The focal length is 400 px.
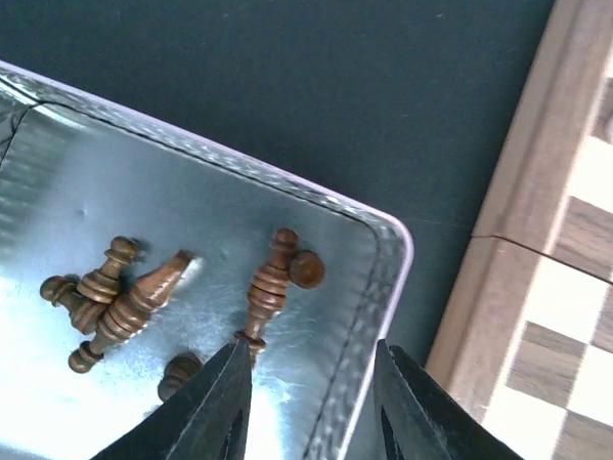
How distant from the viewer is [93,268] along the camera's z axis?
180 millimetres

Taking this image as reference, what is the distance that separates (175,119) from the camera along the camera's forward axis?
0.615 ft

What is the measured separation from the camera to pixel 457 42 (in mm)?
201

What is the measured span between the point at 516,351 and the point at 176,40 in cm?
20.9

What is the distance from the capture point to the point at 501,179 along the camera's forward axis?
188 millimetres

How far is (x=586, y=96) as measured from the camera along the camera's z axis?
17.9 cm

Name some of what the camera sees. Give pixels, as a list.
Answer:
- metal tray (387, 276)

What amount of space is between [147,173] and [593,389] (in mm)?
220

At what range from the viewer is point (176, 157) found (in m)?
0.18

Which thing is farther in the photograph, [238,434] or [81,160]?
[81,160]

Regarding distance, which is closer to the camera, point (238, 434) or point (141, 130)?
point (238, 434)

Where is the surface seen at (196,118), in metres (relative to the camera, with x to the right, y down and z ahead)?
(-0.051, -0.052, 0.188)

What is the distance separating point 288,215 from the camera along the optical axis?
0.619 feet

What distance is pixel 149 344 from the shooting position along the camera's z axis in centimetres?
18.1

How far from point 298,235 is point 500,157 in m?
0.11

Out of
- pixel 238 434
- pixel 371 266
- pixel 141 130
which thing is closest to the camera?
pixel 238 434

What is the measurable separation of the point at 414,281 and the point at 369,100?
0.09 m

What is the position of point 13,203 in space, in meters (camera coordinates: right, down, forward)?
(-0.129, -0.012, 0.177)
